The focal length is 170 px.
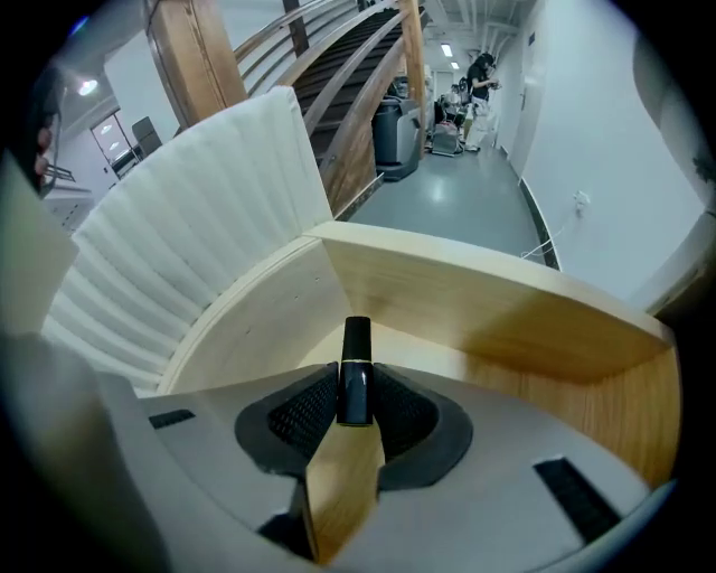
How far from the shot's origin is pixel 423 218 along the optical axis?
102.7 cm

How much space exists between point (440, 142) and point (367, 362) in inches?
108.37

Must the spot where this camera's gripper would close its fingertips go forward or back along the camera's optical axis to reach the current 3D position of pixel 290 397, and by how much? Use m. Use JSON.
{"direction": "back", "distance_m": 0.044}

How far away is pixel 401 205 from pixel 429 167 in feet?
2.577

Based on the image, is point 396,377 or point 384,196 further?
point 384,196

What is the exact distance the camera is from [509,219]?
0.913 metres

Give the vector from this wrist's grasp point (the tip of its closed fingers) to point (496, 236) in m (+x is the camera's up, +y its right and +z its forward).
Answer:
(0.338, 0.865, 0.746)

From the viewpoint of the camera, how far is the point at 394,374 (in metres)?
0.095

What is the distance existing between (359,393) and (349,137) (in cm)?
125.0

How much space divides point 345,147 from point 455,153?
168.3 centimetres

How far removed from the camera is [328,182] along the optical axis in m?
0.887

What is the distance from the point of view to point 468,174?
4.305 feet

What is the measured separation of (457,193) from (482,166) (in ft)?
2.864

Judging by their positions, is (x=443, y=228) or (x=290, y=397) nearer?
(x=290, y=397)

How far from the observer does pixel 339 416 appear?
0.096 meters

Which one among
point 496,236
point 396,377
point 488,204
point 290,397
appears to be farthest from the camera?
point 488,204

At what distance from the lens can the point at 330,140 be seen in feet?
2.565

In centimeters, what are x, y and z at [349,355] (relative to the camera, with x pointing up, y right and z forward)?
(-5.0, -0.5, 11.1)

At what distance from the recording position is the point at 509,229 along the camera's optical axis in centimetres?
86.4

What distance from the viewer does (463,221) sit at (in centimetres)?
96.5

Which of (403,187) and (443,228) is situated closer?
(443,228)

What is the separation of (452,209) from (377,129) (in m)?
0.891

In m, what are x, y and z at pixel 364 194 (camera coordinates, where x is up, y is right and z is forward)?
(0.696, 0.053, 1.236)

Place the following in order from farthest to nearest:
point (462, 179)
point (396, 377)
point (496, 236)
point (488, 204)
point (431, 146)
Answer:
1. point (431, 146)
2. point (462, 179)
3. point (488, 204)
4. point (496, 236)
5. point (396, 377)

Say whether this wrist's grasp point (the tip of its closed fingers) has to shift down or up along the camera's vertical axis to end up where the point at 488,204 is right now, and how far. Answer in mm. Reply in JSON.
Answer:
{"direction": "up", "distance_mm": 653}

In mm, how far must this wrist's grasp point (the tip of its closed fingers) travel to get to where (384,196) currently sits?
1339

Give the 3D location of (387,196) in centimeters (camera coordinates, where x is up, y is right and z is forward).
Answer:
(66.6, 23.3, 120.9)
